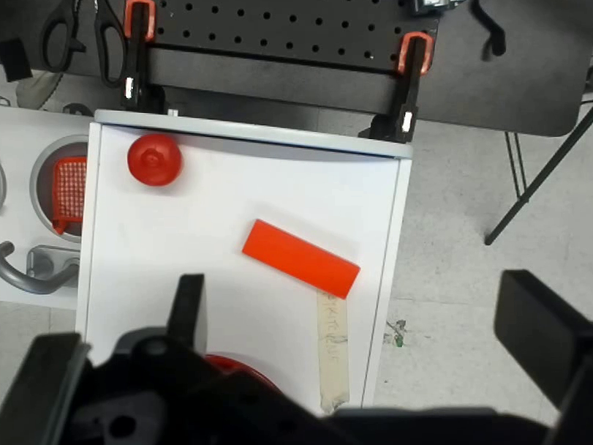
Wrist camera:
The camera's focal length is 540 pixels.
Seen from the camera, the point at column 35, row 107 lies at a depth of 84.9 cm.
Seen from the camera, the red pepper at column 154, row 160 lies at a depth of 38.4 cm.
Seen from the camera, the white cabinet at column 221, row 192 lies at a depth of 42.8 cm.
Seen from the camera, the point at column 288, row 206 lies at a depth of 43.0 cm.
